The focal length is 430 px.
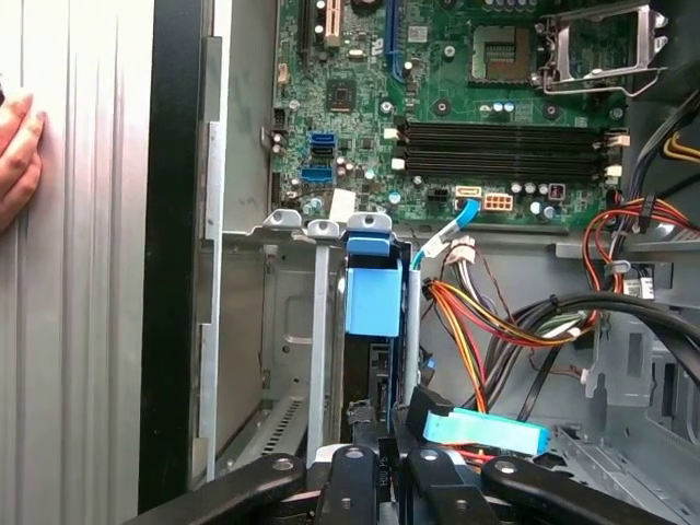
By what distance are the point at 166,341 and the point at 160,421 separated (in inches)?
1.18

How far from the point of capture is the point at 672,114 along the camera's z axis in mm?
299

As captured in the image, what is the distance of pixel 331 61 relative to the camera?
12.15 inches

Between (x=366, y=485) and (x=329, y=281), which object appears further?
(x=329, y=281)

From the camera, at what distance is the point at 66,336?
0.345 m

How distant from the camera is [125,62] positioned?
33.6cm

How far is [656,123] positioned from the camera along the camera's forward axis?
301 millimetres

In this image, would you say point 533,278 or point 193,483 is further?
point 533,278

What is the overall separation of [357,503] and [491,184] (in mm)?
257

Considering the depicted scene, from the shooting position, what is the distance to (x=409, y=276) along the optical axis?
0.178m

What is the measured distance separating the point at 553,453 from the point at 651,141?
8.63 inches

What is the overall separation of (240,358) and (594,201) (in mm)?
260

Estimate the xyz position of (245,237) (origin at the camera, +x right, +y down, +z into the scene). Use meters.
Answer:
(-0.046, -0.013, 0.191)

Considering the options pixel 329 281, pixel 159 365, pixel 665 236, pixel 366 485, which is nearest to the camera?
pixel 366 485

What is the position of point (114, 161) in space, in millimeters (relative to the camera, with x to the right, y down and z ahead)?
(-186, -84, 339)

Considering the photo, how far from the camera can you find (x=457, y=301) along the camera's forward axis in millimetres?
268

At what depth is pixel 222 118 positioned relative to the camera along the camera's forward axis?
0.163 meters

